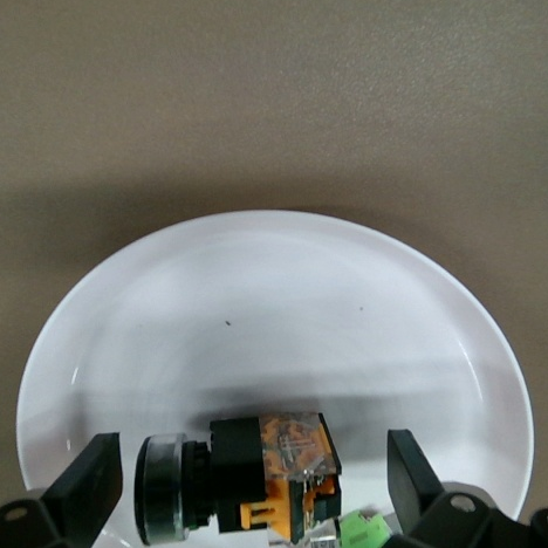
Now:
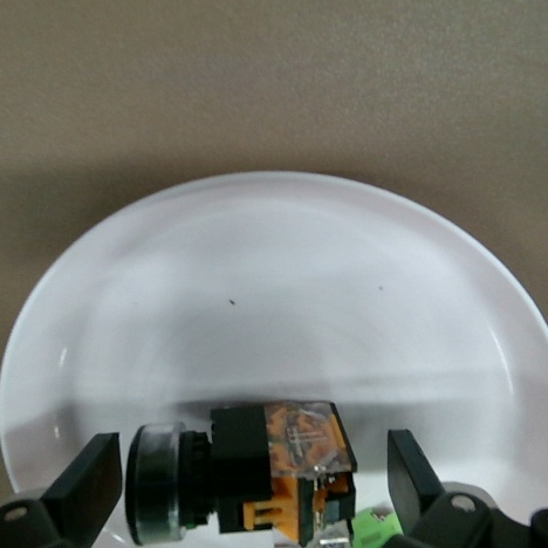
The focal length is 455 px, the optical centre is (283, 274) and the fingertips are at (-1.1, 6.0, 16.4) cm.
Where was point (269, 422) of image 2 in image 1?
[263, 431]
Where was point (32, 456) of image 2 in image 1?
[44, 454]
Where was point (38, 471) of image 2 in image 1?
[50, 470]
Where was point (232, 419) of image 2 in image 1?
[229, 430]
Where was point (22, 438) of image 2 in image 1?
[37, 439]
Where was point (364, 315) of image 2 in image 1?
[347, 332]
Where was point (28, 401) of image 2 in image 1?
[43, 405]
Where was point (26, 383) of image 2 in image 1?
[42, 392]
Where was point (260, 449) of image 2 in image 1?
[255, 455]
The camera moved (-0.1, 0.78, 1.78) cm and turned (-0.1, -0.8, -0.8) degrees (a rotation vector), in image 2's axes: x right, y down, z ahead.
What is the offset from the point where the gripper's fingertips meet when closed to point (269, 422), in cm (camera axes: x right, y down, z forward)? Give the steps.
Match in image 1: (263, 431)
Lens distortion: small
Without the rotation = (263, 431) rotated by (0.1, 0.8, 0.8) degrees = (267, 430)
Disparity in y = 430 - 422 = 8 px, too small to triangulate
Estimated depth ≈ 15.1 cm
Right of the camera = (x - centre x) × depth / focal length = (269 - 283) × 15.1 / 455 = -0.5 cm
Down from the camera = (y - centre y) × depth / focal length = (422 - 274) × 15.1 / 455 = 4.9 cm
From the fingertips = (right, down, depth) - fingertips = (-0.5, 4.9, 15.1) - (-1.1, 6.0, 16.4) = (0.6, -1.1, -1.3) cm
Would the fingertips close on that exact spot? maybe
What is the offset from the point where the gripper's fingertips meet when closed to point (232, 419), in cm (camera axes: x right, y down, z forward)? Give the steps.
Match in image 1: (229, 430)
Lens distortion: small
Without the rotation = (229, 430) rotated by (0.1, 0.8, 0.8) degrees = (233, 428)
Disparity in y = 428 - 419 = 9 px, too small to triangulate
Estimated depth ≈ 15.1 cm
Right of the camera = (x - centre x) × depth / focal length = (232 - 283) × 15.1 / 455 = -1.7 cm
Down from the camera = (y - centre y) × depth / focal length = (419 - 274) × 15.1 / 455 = 4.8 cm
From the fingertips = (right, down, depth) - fingertips = (-1.7, 4.8, 15.1) - (-1.1, 6.0, 16.4) = (-0.6, -1.2, -1.3) cm
Would the fingertips close on that exact spot? maybe
